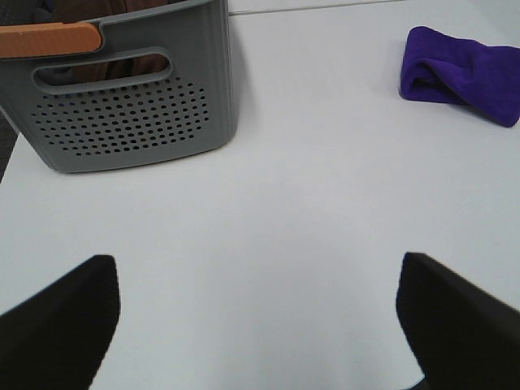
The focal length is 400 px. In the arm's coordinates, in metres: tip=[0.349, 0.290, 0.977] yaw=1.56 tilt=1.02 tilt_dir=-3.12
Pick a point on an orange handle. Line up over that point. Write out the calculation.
Orange handle: pixel (49, 37)
Going straight down, the gripper lands: below the picture
Error right in the picture: about -0.165 m
Error up in the picture: about 0.232 m
Picture right, in the arm's axes = (cos(yaw), sin(yaw)) = (cos(1.56), sin(1.56)) = (0.011, 1.000)
Picture up, in the arm's axes = (-sin(yaw), cos(yaw)) = (-1.000, 0.011)
Move = error right * picture right + error up * picture up = -0.165 * (0.011, 1.000) + 0.232 * (-1.000, 0.011) = (-0.234, -0.162) m
Goal = tip + move = (0.349, 0.290) + (-0.234, -0.162) = (0.115, 0.128) m
Distance to move = sqrt((-0.234)^2 + (-0.162)^2) = 0.285 m
Lined up already (within 0.02 m)? 0.285 >= 0.02, so no
